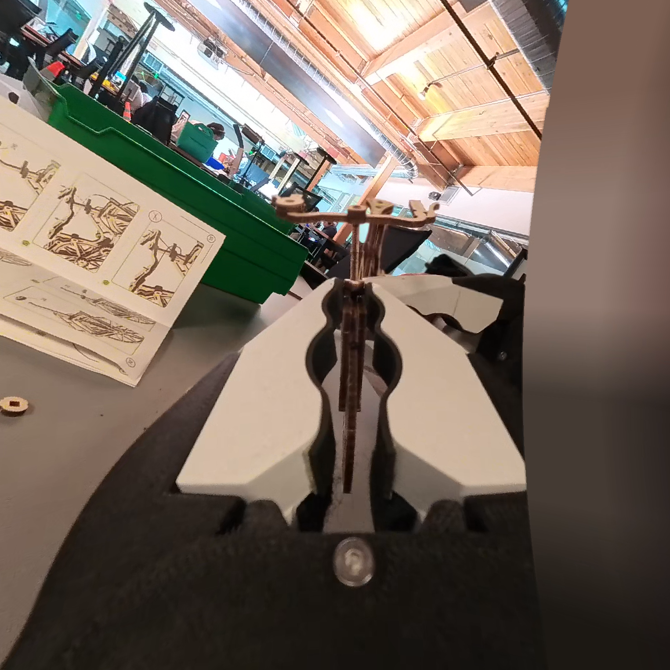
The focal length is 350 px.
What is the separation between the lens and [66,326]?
0.205 meters

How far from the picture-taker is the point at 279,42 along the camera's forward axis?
484.7 cm

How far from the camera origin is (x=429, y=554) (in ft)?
0.169

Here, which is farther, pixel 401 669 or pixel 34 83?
pixel 34 83

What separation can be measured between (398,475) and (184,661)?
0.043 m

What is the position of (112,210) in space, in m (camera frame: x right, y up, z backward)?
(-0.161, 0.092, -0.268)

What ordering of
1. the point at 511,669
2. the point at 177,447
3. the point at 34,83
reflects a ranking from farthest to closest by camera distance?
the point at 34,83, the point at 177,447, the point at 511,669

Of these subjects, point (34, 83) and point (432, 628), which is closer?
point (432, 628)

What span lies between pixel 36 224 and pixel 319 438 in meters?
0.284

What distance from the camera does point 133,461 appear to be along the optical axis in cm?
7.1

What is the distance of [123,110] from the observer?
4642 millimetres

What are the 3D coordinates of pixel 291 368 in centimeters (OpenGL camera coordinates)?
(-1.1, -0.8, -9.1)

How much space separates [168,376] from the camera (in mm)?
239

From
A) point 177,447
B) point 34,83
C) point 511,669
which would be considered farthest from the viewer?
point 34,83

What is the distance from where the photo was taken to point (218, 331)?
34.6cm

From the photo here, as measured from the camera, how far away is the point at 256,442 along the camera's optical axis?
74 millimetres

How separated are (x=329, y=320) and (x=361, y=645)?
0.253 feet

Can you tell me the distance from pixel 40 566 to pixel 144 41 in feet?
19.917

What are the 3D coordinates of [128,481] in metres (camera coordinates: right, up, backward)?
(-0.037, -0.026, -0.068)

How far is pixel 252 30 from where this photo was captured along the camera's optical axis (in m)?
4.856

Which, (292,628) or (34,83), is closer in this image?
(292,628)

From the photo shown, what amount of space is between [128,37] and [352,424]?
23.108 feet
